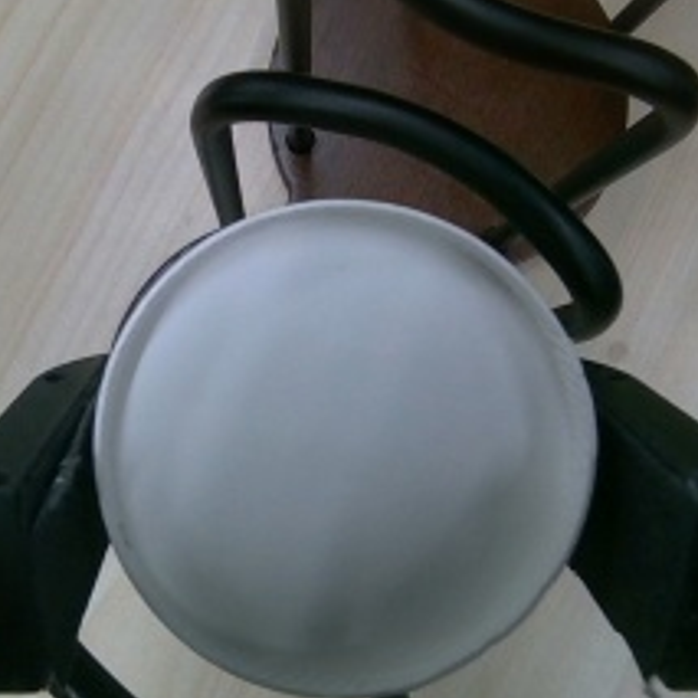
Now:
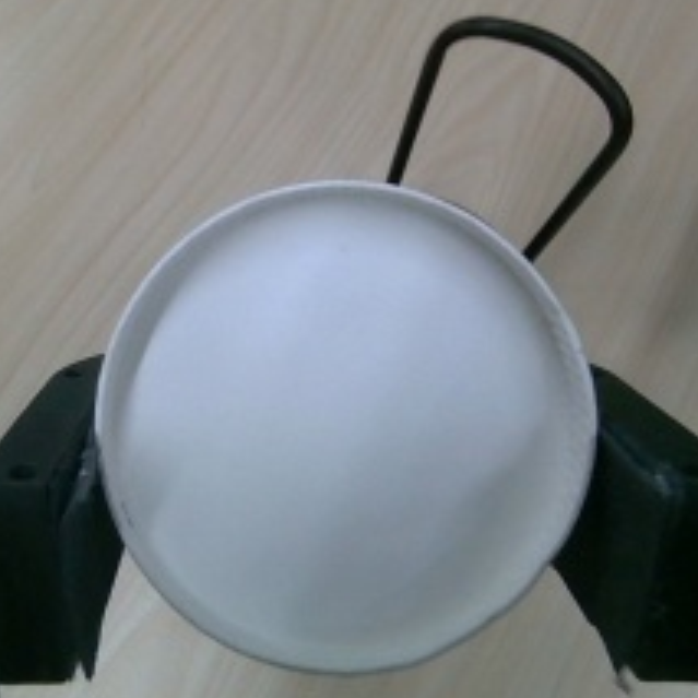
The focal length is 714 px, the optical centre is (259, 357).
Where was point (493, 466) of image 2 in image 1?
moved
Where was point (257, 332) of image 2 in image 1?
moved
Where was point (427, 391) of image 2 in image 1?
moved
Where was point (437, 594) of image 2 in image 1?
moved
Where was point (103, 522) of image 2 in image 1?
on the gripper
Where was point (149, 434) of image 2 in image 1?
moved
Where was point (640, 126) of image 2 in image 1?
out of view
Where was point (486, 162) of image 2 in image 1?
out of view
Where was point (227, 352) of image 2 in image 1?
moved
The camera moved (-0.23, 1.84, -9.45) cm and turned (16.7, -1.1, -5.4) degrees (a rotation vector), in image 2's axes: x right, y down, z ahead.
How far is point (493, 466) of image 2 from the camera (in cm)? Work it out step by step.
Match in image 1: it moved, so can't triangulate
Depth by eye ≈ 8.1 cm
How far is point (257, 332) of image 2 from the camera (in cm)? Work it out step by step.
Match in image 1: it moved, so can't triangulate
Depth by eye ≈ 8.4 cm
